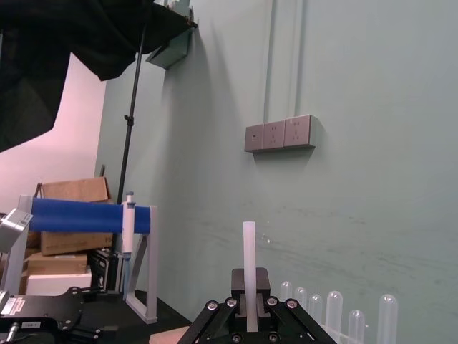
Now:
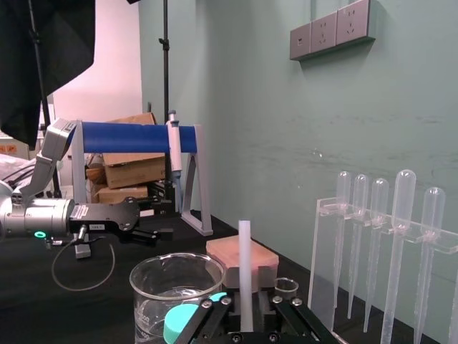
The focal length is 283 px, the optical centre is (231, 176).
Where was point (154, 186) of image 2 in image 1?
[95, 254]
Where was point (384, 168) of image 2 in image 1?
[324, 260]
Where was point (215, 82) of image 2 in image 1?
[174, 158]
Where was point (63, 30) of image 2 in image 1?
[27, 95]
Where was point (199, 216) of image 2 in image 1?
[144, 299]
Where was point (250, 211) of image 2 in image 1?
[196, 292]
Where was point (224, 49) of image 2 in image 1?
[185, 130]
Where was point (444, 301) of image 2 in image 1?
out of view
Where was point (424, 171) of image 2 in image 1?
[357, 266]
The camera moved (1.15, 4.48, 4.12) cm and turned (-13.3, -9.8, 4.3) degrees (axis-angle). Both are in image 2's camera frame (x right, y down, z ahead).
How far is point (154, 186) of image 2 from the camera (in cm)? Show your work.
Same point in image 1: (95, 254)
Lens distortion: small
With the camera's turn undone = (95, 254) rotated by (13.3, 9.8, -4.3) degrees = (158, 191)
Disparity in y = 191 - 186 = 5 px, too small to triangulate
Depth ~ 186.7 cm
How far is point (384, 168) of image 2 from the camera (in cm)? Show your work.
Same point in image 1: (324, 260)
Lens distortion: small
With the camera's turn undone = (324, 260) rotated by (13.3, 9.8, -4.3) degrees = (381, 186)
Disparity in y = 186 - 168 = 18 px
Pixels from centre = 186 - 176 = 10 px
Depth = (focal length * move down - pixels from centre * move ahead) / disparity = (283 * 4.48 - 10 * 4.12) / 18 = (1267.84 - 41.2) / 18 = 1226.64 / 18 = 68.1 cm
